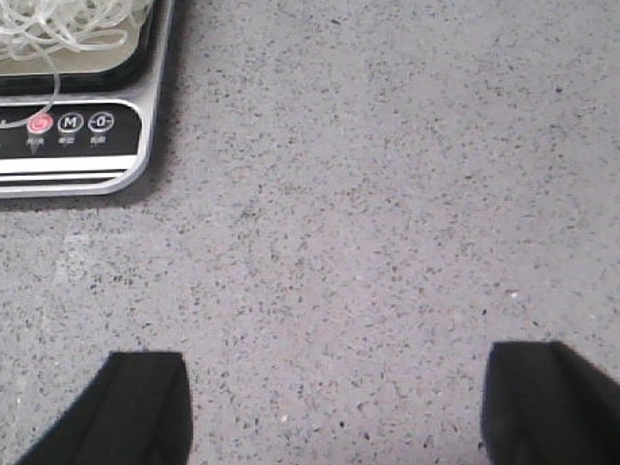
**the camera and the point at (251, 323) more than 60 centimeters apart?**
Nope.

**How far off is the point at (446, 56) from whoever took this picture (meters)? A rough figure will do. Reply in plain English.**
From the lens, the point at (446, 56) is about 0.36 meters away.

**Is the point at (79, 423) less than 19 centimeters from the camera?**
Yep.

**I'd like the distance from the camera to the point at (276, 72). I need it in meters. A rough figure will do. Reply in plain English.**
From where the picture was taken, the point at (276, 72) is about 0.36 meters away.

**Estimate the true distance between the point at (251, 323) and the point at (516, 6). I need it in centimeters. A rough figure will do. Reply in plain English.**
distance from the point at (251, 323) to the point at (516, 6) is roughly 24 centimeters

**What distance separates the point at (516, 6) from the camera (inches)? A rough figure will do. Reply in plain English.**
The distance between the lens and the point at (516, 6) is 15 inches.

